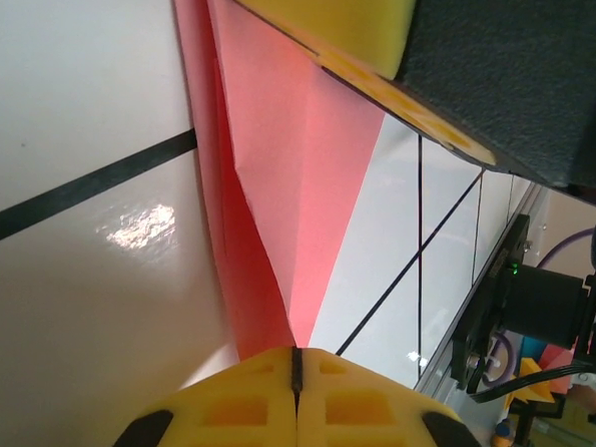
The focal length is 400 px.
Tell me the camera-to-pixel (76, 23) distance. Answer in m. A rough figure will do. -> Its depth is about 0.06 m.
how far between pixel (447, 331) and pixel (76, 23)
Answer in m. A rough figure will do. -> Somewhere around 0.28 m.
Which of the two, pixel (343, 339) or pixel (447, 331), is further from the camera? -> I'd go with pixel (447, 331).
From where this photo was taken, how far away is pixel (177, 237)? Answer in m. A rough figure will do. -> It's roughly 0.08 m from the lens.
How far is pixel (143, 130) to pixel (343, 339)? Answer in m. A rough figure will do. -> I get 0.11 m.
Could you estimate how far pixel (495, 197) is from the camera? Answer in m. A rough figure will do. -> The camera is 0.32 m from pixel (495, 197).
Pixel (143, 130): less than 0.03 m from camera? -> No.
